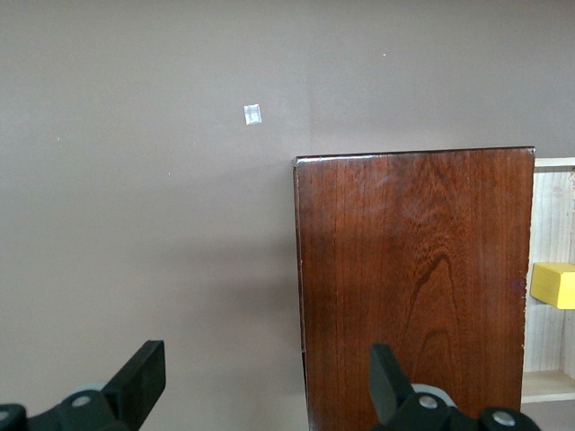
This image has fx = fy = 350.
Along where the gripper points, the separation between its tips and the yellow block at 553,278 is 28.0 cm.
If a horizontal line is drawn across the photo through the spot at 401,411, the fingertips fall above it.
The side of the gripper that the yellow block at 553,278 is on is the right.
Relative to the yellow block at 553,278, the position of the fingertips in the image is lower.
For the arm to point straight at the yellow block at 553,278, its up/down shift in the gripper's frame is 3.9 cm down.
